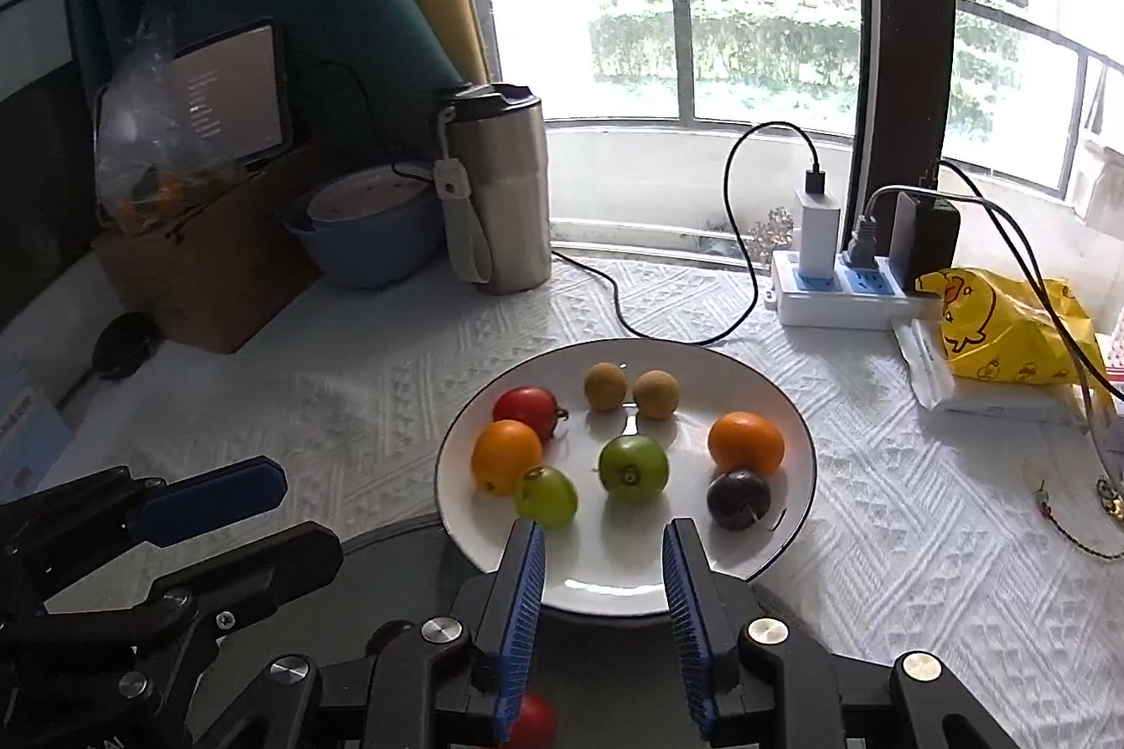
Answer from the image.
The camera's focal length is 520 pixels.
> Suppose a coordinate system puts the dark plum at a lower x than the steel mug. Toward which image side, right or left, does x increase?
Left.
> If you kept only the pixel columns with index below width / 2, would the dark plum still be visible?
No.
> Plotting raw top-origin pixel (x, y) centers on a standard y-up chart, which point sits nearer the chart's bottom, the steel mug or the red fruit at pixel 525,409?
The steel mug.
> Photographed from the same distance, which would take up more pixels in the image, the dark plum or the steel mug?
The steel mug.
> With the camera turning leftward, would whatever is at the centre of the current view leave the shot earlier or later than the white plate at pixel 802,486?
Later.
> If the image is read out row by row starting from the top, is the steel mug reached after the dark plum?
No.
